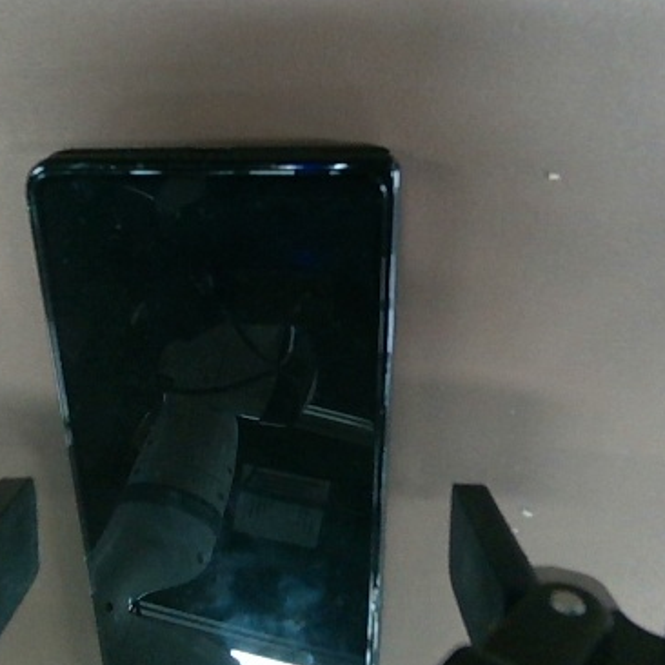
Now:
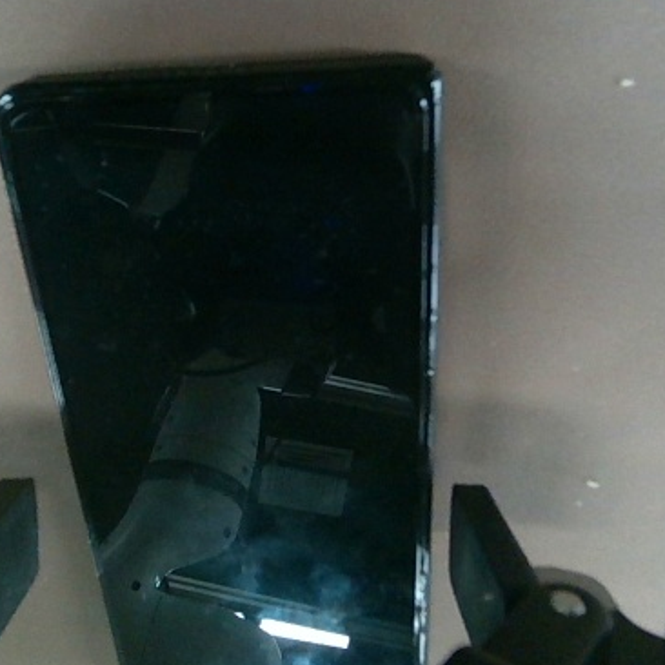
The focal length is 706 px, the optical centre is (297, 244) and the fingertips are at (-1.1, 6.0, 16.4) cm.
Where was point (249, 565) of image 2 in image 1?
[221, 594]
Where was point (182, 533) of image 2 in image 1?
[156, 557]
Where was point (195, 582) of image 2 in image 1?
[165, 610]
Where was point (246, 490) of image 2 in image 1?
[221, 516]
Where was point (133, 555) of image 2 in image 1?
[108, 576]
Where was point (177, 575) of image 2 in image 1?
[147, 601]
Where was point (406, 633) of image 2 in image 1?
out of view
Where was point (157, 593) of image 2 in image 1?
[129, 616]
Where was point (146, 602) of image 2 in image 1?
[118, 624]
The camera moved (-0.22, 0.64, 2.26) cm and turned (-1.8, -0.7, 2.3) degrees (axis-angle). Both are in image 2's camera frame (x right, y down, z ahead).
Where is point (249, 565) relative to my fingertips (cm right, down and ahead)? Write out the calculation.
In image 1: (221, 594)
Lens distortion: small
Corrected for the turn = (221, 594) rotated by (1.8, 0.7, -2.3) degrees = (244, 569)
Shift in x = 244 - 249 = -5 px, too small to triangulate
Estimated depth ≈ 14.6 cm
Right of the camera = (x - centre x) · depth / focal length = (249 - 297) · 14.6 / 706 = -1.0 cm
Down from the camera = (y - centre y) · depth / focal length = (565 - 244) · 14.6 / 706 = 6.6 cm
Offset = (right, down, depth) - fingertips = (-1.0, 6.6, 14.6) - (-1.1, 6.0, 16.4) = (0.1, 0.6, -1.8) cm
Would the fingertips close on that exact spot? yes
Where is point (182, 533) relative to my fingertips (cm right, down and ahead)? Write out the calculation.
In image 1: (156, 557)
Lens distortion: too large to triangulate
Estimated depth ≈ 14.4 cm
Right of the camera = (x - centre x) · depth / focal length = (182 - 297) · 14.4 / 706 = -2.3 cm
Down from the camera = (y - centre y) · depth / focal length = (533 - 244) · 14.4 / 706 = 5.9 cm
Offset = (right, down, depth) - fingertips = (-2.3, 5.9, 14.4) - (-1.1, 6.0, 16.4) = (-1.2, -0.1, -2.0) cm
Would the fingertips close on that exact spot? yes
